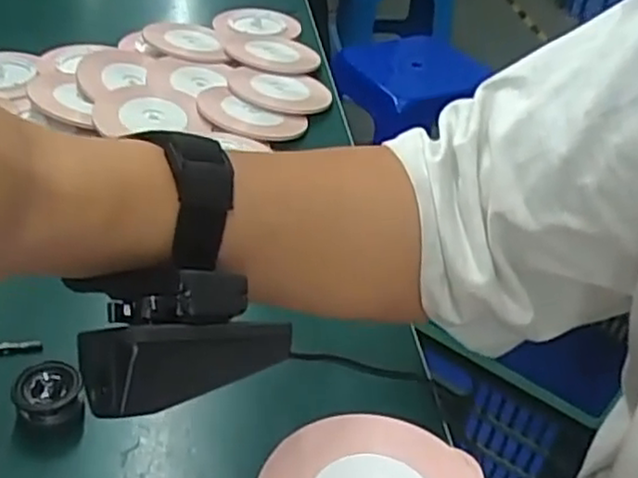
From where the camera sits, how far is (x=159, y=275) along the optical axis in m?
0.245

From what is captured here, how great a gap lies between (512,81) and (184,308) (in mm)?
192

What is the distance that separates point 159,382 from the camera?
22.6 cm

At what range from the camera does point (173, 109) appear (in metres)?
0.620

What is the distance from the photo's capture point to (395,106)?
54.62 inches

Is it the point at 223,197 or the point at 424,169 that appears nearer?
the point at 223,197

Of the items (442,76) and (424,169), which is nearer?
(424,169)

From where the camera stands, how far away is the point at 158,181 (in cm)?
23.3

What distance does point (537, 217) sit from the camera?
30.2 cm

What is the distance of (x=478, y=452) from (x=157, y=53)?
65.4 cm

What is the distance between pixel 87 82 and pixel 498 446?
674 millimetres

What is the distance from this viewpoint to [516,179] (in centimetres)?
30.2

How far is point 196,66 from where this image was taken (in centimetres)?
69.4

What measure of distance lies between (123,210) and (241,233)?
0.176 ft

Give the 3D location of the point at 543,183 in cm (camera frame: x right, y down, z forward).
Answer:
(9.1, -2.2, 29.4)

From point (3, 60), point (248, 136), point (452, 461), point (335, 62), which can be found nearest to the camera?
point (452, 461)

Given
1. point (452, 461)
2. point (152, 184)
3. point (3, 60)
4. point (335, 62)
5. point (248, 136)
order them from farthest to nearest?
point (335, 62) > point (3, 60) > point (248, 136) > point (452, 461) > point (152, 184)

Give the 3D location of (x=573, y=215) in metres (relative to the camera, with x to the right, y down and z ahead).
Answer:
(0.103, -0.010, 0.294)

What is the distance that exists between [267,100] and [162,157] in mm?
431

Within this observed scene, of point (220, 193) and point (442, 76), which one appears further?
point (442, 76)

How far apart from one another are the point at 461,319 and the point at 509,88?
11.0cm

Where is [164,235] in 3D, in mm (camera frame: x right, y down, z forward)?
(-51, -1, 236)

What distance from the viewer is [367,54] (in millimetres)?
1457
